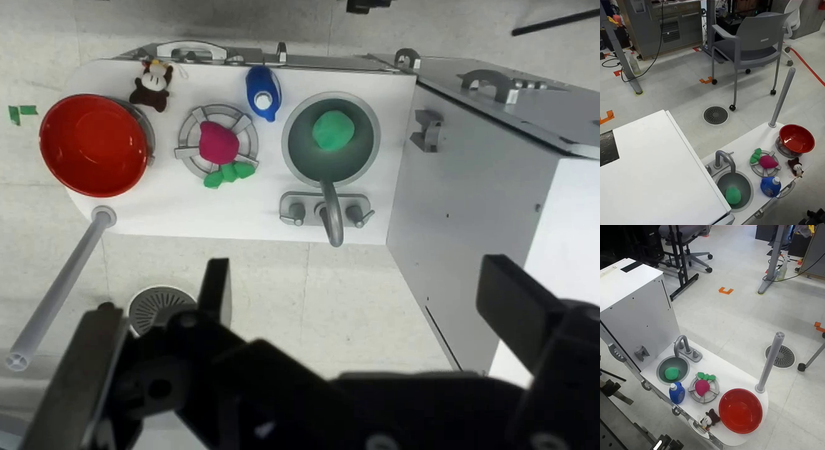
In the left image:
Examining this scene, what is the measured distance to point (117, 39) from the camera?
107.8 centimetres

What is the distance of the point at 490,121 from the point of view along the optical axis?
49.8cm

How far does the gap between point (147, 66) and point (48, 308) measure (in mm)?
381

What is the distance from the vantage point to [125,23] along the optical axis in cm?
106.8

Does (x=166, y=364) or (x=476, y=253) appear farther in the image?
(x=476, y=253)

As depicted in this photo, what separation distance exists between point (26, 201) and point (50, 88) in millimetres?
325

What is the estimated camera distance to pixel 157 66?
0.683m

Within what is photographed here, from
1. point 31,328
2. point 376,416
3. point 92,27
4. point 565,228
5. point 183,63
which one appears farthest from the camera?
point 92,27

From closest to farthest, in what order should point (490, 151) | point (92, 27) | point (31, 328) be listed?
point (490, 151)
point (31, 328)
point (92, 27)

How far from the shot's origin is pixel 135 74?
699 millimetres

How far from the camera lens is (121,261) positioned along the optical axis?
1.299 m

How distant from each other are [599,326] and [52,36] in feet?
4.110

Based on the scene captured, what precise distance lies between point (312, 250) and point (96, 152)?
0.681 m

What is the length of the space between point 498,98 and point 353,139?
0.834 feet

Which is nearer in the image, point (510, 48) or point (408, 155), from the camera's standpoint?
point (408, 155)

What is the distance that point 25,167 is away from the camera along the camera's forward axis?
1184 mm

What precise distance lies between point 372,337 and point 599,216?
1061 millimetres

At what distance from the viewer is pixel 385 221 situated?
818mm

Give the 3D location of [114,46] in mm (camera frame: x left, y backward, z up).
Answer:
(448, -1085, 430)

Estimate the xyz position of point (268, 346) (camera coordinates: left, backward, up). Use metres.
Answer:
(0.007, -0.097, -0.026)

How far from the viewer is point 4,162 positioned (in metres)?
1.176

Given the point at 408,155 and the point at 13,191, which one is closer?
the point at 408,155

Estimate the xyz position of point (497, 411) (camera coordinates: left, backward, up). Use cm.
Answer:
(-3.7, -8.8, -3.5)
